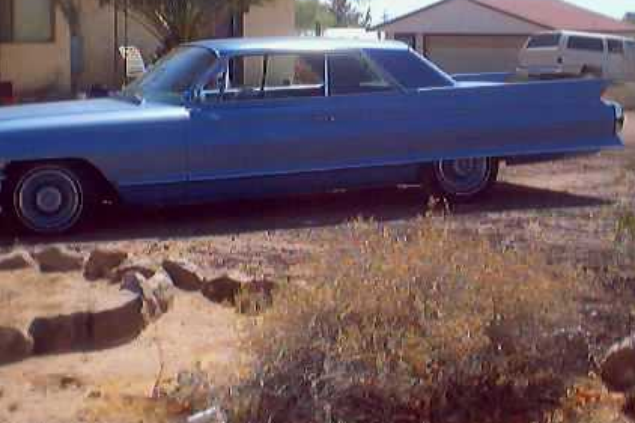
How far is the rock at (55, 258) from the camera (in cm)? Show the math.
Edge pixels: (33, 257), (84, 257)
True span ≈ 31.8 cm
Span in the image = 84 − 33 = 51 px
Focal length ≈ 1200 px
Distance = focal length × true span ÷ span in the image = 1200 × 31.8 ÷ 51 = 748.2 cm
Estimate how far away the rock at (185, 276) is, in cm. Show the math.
Edge pixels: (161, 263), (203, 284)
True span ≈ 27.4 cm
Span in the image = √((203 − 161)² + (284 − 263)²) = 47 px
Distance = focal length × true span ÷ span in the image = 1200 × 27.4 ÷ 47 = 699.6 cm
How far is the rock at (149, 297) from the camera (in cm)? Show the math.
Edge pixels: (121, 288), (174, 288)
True span ≈ 28.3 cm
Span in the image = 174 − 121 = 53 px
Distance = focal length × true span ÷ span in the image = 1200 × 28.3 ÷ 53 = 640.8 cm
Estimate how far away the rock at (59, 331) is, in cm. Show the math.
Edge pixels: (29, 334), (90, 329)
True span ≈ 28.7 cm
Span in the image = √((90 − 29)² + (334 − 329)²) = 61 px
Distance = focal length × true span ÷ span in the image = 1200 × 28.7 ÷ 61 = 564.6 cm
